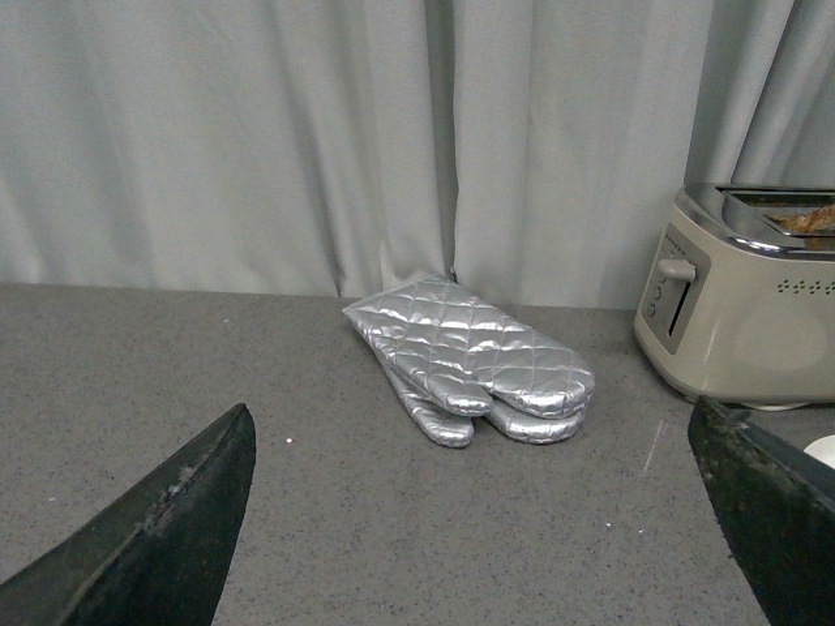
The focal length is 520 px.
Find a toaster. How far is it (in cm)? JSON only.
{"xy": [735, 318], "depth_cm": 46.9}
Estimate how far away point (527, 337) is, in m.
0.55
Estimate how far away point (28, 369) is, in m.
0.55
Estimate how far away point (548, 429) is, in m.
0.47
